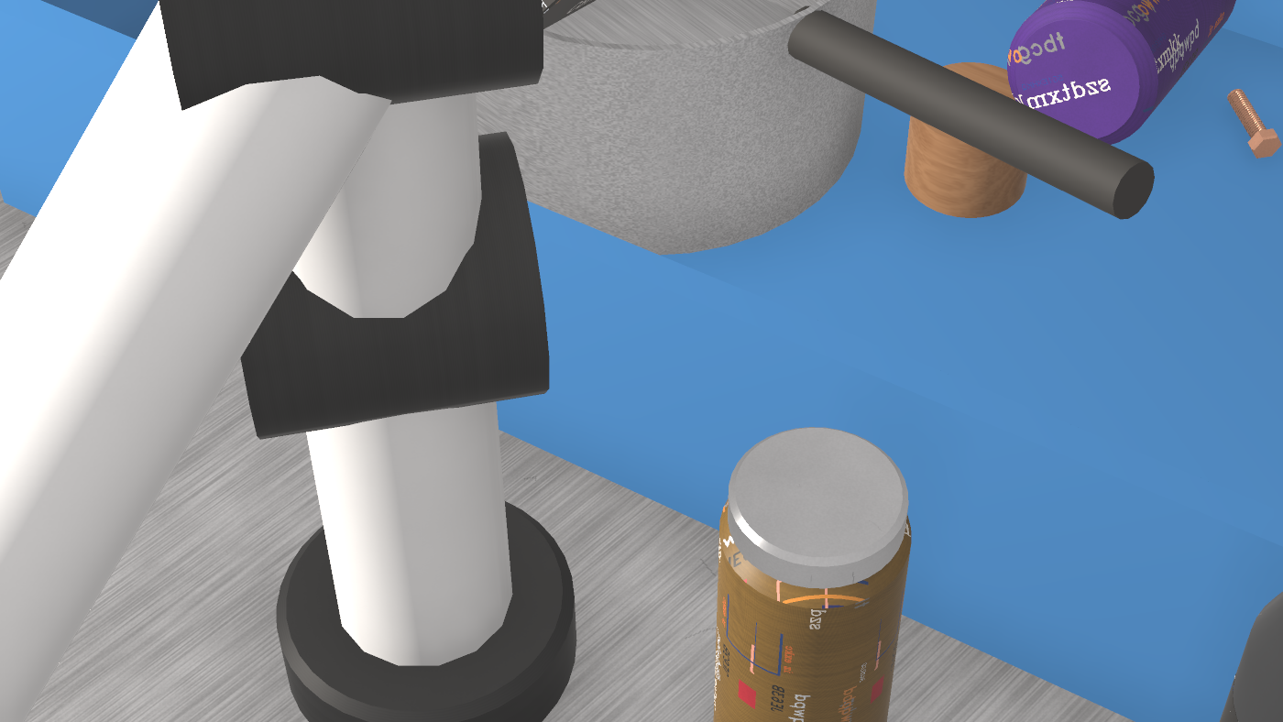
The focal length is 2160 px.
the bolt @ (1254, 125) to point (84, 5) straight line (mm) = 520
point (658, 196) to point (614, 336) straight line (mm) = 134
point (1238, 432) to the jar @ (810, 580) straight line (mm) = 276
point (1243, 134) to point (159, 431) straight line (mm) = 603
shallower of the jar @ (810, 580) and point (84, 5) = jar @ (810, 580)
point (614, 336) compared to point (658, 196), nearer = point (614, 336)
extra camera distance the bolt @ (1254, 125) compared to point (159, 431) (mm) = 430
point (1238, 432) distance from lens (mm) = 860
